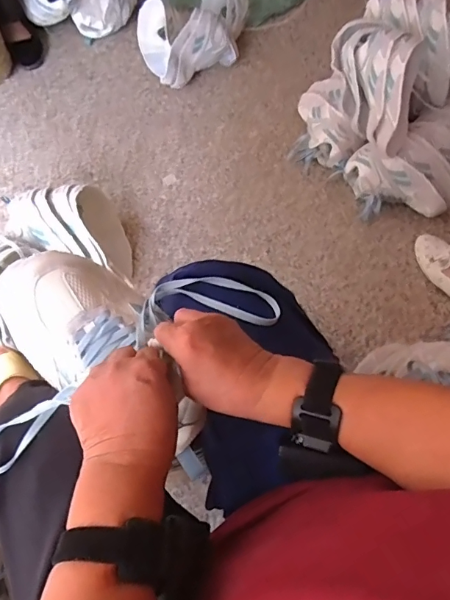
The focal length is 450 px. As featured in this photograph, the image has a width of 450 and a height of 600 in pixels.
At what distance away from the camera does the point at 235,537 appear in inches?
13.30

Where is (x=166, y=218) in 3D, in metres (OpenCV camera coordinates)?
(-0.134, -0.186, 1.043)

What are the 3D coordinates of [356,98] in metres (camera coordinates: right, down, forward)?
(0.277, -0.424, 0.963)

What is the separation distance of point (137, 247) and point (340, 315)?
0.467 meters

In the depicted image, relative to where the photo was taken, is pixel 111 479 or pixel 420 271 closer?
pixel 111 479

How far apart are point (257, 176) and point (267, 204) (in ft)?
0.270

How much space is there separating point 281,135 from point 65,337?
92.7cm

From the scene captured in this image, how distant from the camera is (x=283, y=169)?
1109mm

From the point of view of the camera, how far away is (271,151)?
3.752 feet

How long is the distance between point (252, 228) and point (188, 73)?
0.492m

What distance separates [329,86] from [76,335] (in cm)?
95.5

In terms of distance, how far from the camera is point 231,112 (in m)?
1.197

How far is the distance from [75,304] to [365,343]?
653mm

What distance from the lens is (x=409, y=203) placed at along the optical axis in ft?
3.316

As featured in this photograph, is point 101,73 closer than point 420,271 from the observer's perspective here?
No

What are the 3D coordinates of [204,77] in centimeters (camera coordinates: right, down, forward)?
(-5.7, -60.4, 124.4)

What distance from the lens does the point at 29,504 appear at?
38.9cm

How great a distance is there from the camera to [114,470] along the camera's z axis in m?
0.311

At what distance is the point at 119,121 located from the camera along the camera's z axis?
116.3 centimetres

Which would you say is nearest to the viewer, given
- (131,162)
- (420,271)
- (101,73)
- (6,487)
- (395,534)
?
(395,534)

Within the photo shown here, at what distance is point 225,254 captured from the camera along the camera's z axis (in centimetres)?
100.8

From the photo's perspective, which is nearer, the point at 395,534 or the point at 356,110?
the point at 395,534

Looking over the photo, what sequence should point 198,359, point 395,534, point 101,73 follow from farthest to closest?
point 101,73, point 198,359, point 395,534
